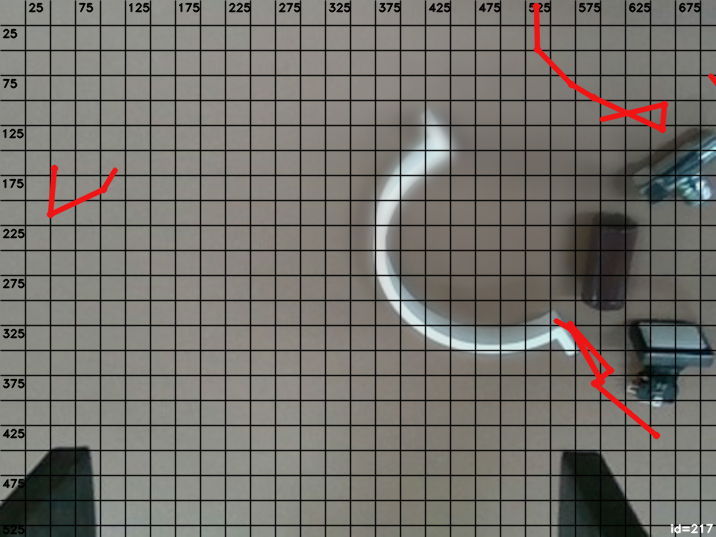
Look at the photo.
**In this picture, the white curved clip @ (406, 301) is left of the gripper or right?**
right

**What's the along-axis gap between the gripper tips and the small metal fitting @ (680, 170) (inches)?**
approximately 14 inches

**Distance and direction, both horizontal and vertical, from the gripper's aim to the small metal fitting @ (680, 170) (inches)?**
right by 8 inches and up by 2 inches

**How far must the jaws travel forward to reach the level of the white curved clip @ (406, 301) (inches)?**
approximately 15 inches

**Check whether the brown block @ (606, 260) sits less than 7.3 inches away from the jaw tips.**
no

